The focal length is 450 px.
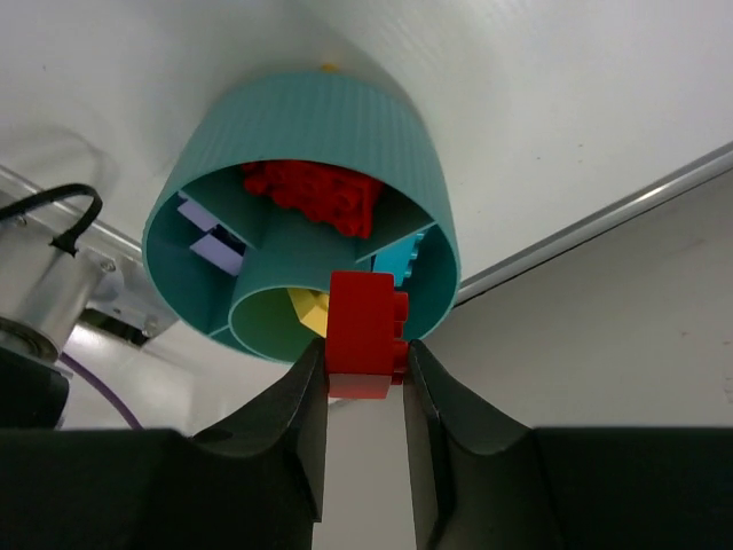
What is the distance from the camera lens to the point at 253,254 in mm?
201

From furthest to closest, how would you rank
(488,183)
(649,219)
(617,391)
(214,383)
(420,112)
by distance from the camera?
(214,383) → (649,219) → (617,391) → (488,183) → (420,112)

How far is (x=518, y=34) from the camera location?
0.720ft

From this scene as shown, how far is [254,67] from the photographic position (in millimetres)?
231

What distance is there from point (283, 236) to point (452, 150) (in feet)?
0.414

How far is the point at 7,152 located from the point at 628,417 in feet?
1.405

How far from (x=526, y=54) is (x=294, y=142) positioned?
13.8cm

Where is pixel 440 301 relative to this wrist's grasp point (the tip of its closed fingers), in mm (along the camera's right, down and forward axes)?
(37, -10, 89)

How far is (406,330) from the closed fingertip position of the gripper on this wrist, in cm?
11.2

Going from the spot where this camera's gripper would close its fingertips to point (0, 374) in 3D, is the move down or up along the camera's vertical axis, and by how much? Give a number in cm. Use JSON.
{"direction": "down", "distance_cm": 2.7}

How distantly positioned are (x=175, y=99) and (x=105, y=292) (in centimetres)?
15.8

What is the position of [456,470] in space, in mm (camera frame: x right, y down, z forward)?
(10, 23, 54)

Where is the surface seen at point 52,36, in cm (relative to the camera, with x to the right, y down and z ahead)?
(-15.9, -12.0, 22.0)

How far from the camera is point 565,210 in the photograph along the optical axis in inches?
11.98

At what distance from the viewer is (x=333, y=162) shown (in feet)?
0.538

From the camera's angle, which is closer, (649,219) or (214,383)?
(649,219)

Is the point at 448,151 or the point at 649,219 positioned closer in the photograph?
the point at 448,151

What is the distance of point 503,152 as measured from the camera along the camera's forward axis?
0.888 ft

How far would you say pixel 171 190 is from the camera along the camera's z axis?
17.5 centimetres

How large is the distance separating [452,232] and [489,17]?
0.107 meters

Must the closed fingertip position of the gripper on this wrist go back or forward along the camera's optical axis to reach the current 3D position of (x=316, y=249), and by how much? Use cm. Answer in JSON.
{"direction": "forward", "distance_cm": 4.6}

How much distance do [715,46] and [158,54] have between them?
280 millimetres

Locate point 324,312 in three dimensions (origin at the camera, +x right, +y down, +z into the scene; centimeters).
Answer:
(-2.0, 1.2, 18.0)

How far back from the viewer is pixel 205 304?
0.831ft

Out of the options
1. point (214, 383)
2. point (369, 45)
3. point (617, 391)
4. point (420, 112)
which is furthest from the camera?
point (214, 383)

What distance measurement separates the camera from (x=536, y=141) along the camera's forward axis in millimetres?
264
